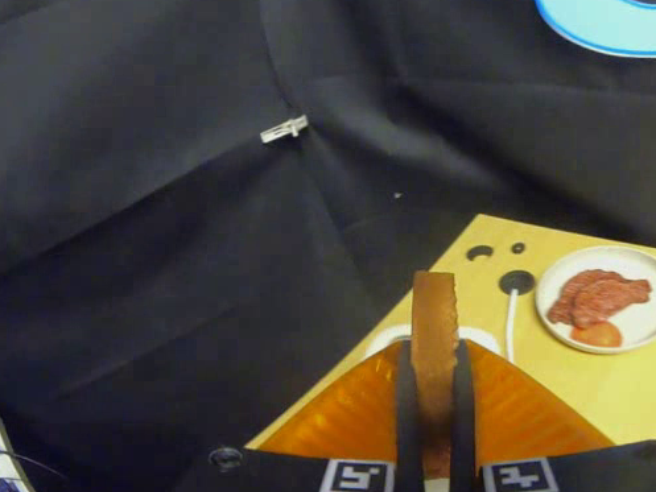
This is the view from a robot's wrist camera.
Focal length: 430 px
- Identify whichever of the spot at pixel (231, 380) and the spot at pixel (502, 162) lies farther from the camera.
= spot at pixel (231, 380)
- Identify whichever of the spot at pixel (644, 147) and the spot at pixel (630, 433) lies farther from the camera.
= spot at pixel (644, 147)
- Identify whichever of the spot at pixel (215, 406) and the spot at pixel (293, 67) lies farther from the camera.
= spot at pixel (215, 406)
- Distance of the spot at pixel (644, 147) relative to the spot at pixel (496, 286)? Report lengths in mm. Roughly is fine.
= 316
